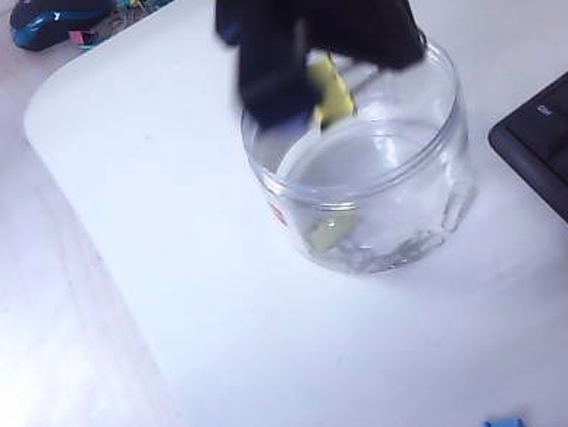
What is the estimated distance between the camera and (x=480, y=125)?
0.354 m

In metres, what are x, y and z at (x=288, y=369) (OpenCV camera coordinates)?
(0.002, 0.071, 0.305)

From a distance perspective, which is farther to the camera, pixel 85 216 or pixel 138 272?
pixel 85 216

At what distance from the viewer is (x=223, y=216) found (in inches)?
14.46

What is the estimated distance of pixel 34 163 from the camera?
1.703ft

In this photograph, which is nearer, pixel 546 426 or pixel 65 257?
pixel 546 426

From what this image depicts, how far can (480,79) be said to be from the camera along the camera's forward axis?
0.372 meters

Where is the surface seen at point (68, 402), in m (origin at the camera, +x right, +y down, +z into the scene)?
(-0.129, 0.113, 0.389)

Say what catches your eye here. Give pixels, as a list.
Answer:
- clip [330,91]

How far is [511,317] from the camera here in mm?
291

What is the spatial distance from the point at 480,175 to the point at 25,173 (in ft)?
1.144

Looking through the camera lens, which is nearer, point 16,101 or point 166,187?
point 166,187

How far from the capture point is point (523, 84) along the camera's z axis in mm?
362

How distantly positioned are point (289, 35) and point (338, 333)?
0.628 ft

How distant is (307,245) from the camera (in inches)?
12.82

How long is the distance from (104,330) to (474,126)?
248 mm

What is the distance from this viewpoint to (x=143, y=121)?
16.97 inches

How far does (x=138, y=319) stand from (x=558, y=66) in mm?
256
